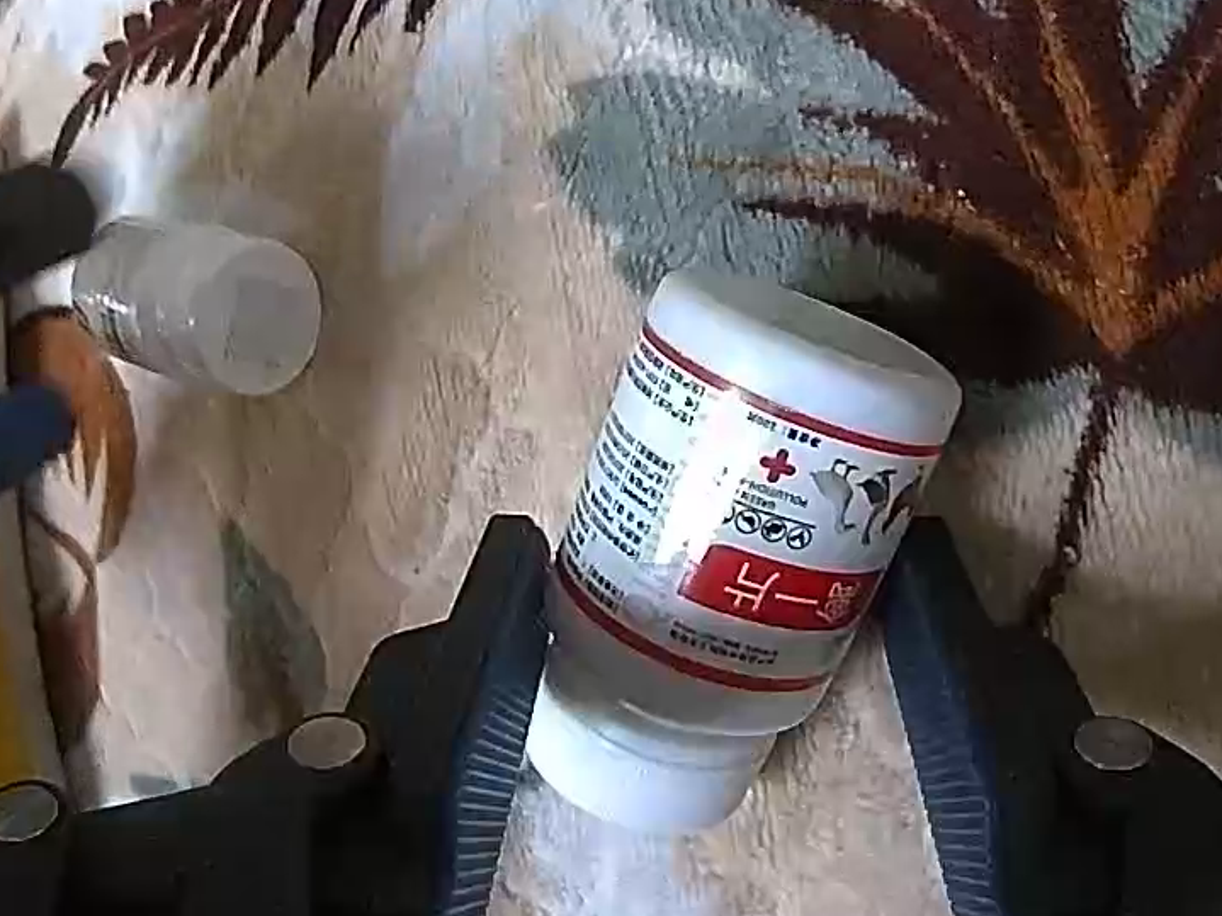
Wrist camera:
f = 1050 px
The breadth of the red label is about 3.3 centimeters.
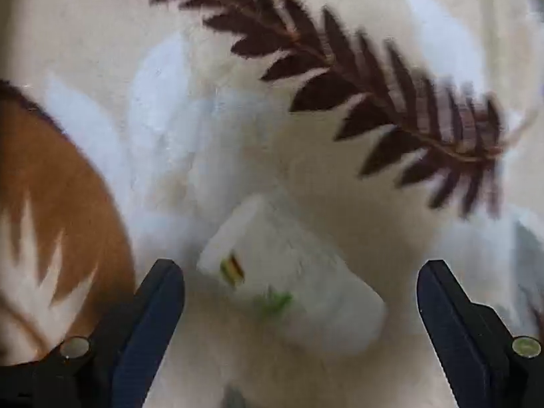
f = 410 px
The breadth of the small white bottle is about 3.7 centimeters.
